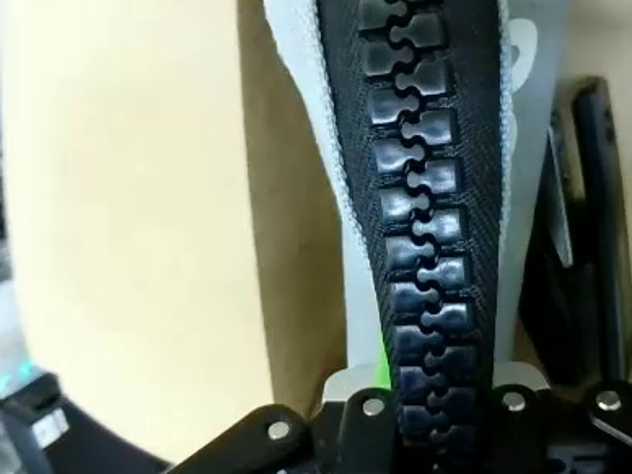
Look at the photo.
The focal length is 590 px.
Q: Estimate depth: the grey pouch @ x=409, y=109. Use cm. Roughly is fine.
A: Its depth is about 9 cm.
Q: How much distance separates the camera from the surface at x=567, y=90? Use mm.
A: 208 mm from the camera.
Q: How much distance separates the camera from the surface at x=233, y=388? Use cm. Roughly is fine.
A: 24 cm, roughly.
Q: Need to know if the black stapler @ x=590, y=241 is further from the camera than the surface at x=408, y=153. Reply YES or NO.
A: YES
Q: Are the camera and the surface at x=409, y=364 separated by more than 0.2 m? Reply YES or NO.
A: NO
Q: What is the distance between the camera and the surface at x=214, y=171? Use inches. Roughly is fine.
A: Roughly 8 in.
